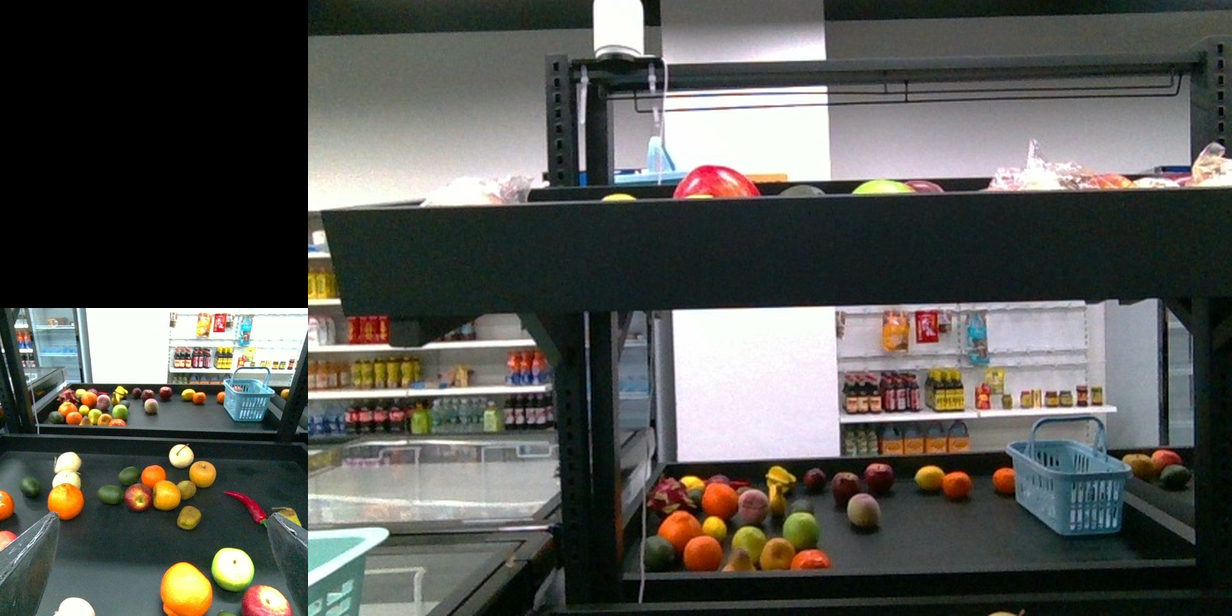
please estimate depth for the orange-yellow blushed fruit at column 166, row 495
About 28.6 inches.
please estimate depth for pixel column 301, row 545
About 3.3 inches.
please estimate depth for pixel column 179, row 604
About 17.7 inches.
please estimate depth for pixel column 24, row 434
About 41.4 inches.
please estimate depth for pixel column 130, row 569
About 22.8 inches.
